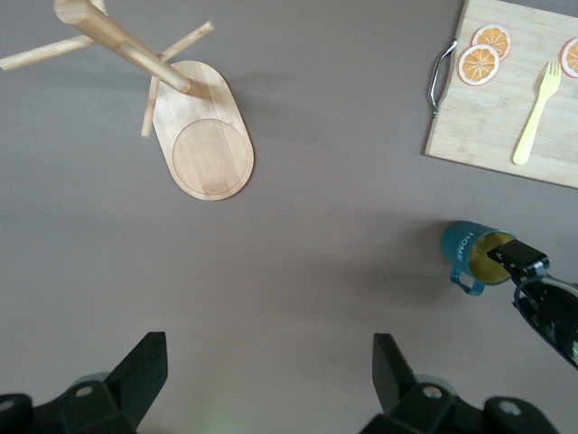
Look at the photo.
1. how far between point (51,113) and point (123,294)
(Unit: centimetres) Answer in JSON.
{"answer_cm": 31.6}
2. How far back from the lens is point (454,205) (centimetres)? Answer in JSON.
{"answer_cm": 58.1}
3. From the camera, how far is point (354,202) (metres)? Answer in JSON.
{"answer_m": 0.579}
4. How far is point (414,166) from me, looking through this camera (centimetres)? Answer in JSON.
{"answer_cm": 56.9}
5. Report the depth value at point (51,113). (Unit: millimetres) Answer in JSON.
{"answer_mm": 552}
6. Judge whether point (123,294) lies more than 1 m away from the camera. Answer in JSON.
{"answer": false}
